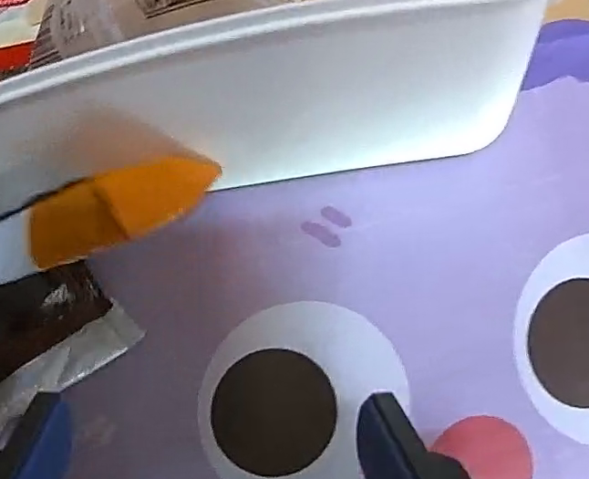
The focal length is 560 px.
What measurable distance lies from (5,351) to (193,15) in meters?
0.114

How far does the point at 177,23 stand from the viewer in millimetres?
149

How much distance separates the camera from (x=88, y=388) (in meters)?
0.184

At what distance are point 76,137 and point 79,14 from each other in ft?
0.154

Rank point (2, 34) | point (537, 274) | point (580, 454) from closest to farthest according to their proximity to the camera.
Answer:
point (580, 454)
point (537, 274)
point (2, 34)

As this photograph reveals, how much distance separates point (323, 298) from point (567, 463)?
95mm

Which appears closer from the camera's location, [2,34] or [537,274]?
[537,274]

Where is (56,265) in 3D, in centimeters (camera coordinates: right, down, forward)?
(-7.8, 0.9, 17.2)

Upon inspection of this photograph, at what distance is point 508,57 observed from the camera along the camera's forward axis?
0.426 feet

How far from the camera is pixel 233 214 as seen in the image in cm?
19.7

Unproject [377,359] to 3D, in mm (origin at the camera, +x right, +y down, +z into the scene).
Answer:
(26, 37, 169)

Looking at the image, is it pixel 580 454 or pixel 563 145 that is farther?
pixel 563 145

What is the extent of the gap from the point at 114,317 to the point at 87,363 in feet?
0.062

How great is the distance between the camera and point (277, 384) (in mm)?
172

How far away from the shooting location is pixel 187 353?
0.596ft

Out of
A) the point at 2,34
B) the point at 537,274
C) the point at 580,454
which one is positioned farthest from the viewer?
the point at 2,34

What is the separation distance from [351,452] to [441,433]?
0.028 metres

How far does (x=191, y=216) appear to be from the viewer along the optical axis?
0.200 m

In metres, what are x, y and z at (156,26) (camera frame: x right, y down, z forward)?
(-0.039, -0.062, 0.151)

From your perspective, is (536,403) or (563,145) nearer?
(536,403)

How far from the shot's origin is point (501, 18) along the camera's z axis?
0.366 feet

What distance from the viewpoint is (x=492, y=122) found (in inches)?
6.44
